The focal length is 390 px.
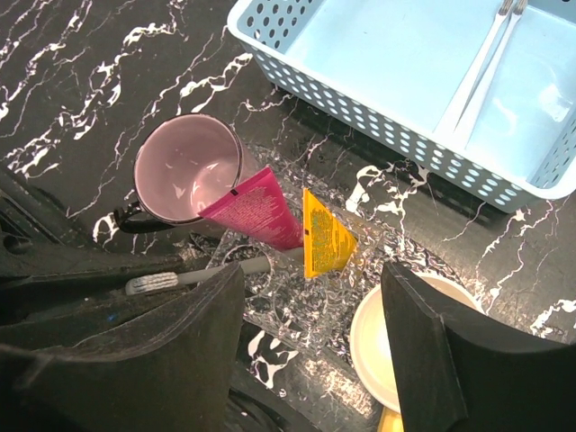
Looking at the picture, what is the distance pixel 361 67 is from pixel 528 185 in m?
0.205

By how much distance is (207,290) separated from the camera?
0.114 m

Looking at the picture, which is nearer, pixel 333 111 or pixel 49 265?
pixel 49 265

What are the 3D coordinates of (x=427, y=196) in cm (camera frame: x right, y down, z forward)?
(12.5, -1.7, 33.9)

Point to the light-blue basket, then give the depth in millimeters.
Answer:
(441, 162), 303 millimeters

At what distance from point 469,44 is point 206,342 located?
378 millimetres

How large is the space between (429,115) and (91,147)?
1.168 ft

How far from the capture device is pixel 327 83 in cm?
29.7

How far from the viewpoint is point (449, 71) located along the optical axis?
35.7 centimetres

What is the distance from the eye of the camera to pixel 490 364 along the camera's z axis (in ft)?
0.186

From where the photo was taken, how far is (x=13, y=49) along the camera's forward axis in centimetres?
50.4

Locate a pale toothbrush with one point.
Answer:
(197, 276)

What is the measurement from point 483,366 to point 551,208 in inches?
12.52

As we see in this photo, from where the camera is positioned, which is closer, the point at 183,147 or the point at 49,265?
the point at 49,265

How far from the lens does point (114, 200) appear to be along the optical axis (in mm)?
418

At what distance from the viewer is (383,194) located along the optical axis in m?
0.349

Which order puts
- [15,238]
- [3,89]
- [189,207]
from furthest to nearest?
[3,89], [189,207], [15,238]

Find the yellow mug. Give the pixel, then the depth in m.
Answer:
(369,342), 0.224 m

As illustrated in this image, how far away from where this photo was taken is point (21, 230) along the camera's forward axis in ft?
1.431

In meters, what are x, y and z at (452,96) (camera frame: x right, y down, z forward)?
(0.152, -0.110, 0.350)
